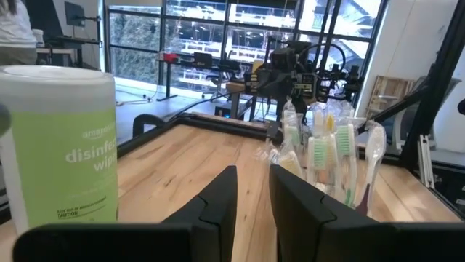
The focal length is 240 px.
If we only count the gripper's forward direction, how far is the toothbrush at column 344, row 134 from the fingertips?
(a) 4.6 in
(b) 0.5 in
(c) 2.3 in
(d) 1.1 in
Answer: (a)
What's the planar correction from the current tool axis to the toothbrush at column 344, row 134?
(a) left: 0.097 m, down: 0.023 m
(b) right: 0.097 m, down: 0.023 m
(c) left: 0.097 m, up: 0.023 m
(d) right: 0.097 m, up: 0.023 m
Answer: (b)
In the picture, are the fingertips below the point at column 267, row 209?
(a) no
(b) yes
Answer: (a)
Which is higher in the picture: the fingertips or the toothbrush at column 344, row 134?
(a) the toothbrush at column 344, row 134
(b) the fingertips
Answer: (a)
